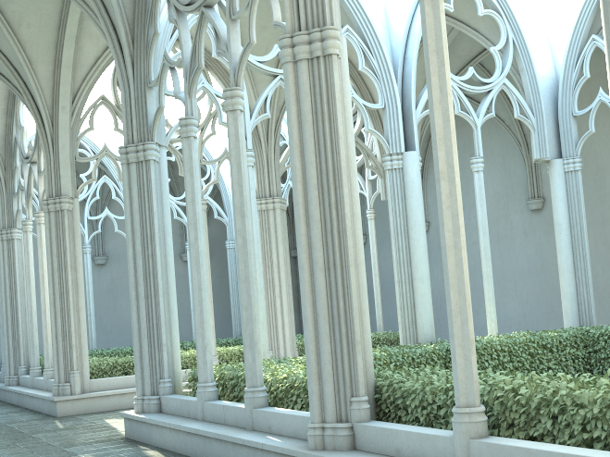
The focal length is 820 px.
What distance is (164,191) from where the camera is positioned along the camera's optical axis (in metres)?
11.5

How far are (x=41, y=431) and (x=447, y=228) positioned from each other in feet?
29.5

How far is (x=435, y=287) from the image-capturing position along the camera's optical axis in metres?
25.5

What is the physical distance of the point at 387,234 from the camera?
27583 millimetres

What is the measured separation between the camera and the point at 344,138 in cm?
741

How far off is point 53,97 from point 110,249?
553 inches

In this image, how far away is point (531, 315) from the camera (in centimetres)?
2222

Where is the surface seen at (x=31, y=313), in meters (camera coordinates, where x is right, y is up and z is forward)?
(-6.04, -1.86, 17.72)

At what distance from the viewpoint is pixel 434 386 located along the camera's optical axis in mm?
6806

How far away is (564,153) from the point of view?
15.8m

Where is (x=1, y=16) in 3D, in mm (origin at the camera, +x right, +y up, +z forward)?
(-5268, 3687, 14137)

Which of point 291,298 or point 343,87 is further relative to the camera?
point 291,298

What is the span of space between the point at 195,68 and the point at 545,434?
20.0 ft

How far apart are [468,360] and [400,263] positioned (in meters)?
7.74

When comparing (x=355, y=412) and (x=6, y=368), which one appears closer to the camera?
(x=355, y=412)

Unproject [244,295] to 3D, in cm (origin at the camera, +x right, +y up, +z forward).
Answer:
(-65, -72, 881)

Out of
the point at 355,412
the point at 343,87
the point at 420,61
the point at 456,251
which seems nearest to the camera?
the point at 456,251

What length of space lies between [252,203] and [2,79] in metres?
6.85

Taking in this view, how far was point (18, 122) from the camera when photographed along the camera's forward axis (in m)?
18.5

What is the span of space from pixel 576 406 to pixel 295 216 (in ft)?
9.49

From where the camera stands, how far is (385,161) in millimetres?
13798

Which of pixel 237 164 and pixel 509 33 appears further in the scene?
pixel 509 33

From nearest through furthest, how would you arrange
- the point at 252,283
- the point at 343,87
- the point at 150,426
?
1. the point at 343,87
2. the point at 252,283
3. the point at 150,426
